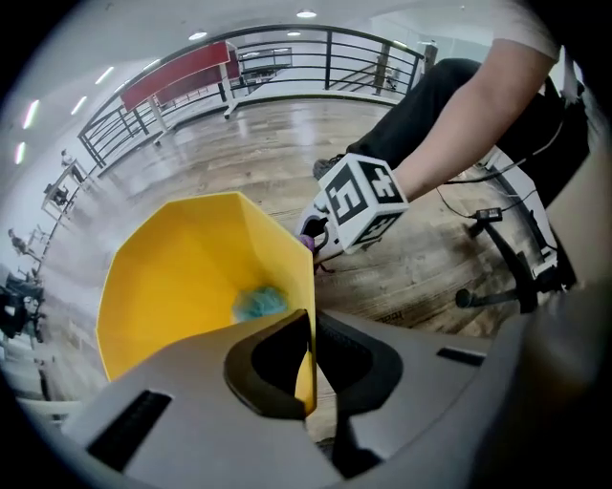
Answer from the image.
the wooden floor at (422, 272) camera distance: 37 centimetres
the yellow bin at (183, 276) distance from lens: 16 centimetres
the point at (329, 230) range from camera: 22 centimetres
